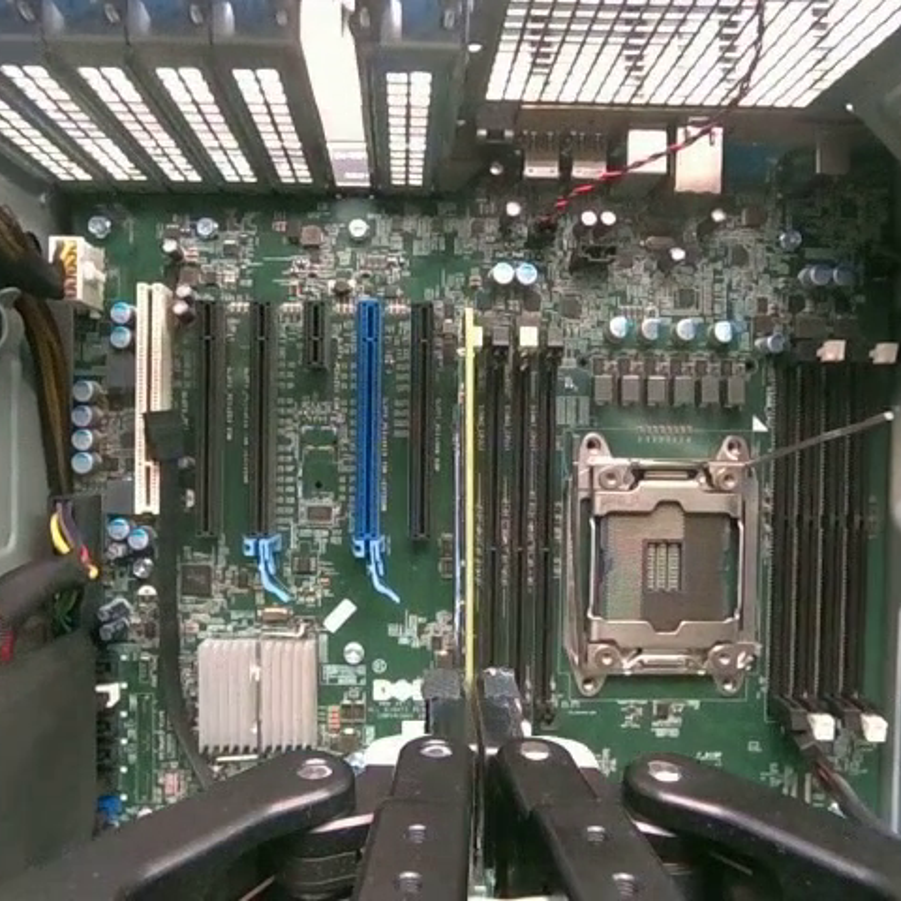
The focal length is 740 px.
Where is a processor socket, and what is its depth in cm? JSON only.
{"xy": [661, 565], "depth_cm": 28.9}
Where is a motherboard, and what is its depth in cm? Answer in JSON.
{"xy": [314, 472], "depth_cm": 28.8}
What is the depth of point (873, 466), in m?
0.292
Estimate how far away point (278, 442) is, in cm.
28.8
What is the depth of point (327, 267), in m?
0.287
